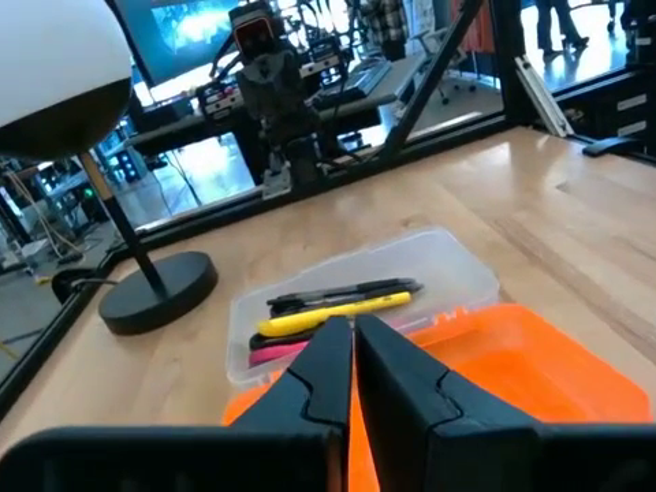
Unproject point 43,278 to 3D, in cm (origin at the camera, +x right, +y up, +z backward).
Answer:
(-226.3, -25.5, -338.0)

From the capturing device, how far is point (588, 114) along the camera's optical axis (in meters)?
0.729

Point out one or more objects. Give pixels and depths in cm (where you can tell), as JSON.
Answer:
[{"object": "yellow pen", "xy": [321, 315]}, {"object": "dark pen", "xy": [347, 290], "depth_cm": 41.9}]

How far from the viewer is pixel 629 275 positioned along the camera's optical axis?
346mm

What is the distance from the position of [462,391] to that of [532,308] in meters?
0.313

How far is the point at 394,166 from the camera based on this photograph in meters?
0.747

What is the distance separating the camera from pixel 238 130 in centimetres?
115.7

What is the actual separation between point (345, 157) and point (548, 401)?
0.586 m

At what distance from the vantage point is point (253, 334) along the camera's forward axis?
41.3 cm

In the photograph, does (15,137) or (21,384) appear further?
(21,384)

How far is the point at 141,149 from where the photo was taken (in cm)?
118.1

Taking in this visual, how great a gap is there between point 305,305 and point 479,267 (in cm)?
16.2

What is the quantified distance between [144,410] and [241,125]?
897mm

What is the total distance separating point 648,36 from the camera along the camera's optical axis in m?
0.710

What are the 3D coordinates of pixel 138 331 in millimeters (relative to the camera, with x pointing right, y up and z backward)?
(-221, -100, -504)

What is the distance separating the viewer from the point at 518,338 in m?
0.301

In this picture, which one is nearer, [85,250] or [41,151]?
[41,151]

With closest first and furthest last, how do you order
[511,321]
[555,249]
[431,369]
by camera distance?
[431,369]
[511,321]
[555,249]
